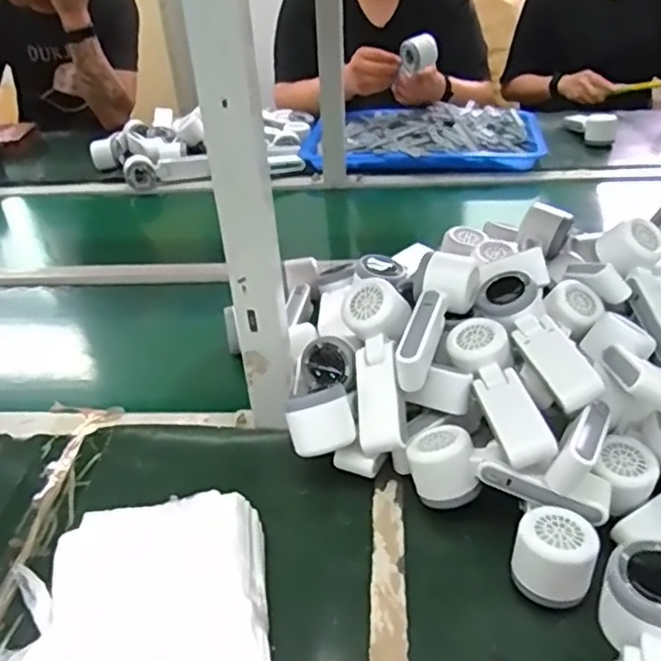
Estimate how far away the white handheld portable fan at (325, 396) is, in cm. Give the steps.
Edge pixels: (317, 337), (322, 454)
Real span ≈ 11.1 cm
Span in pixels = √((322 − 317)² + (454 − 337)²) = 117 px
Focal length ≈ 650 px
Distance = focal length × real span ÷ span in pixels = 650 × 11.1 ÷ 117 = 61.7 cm
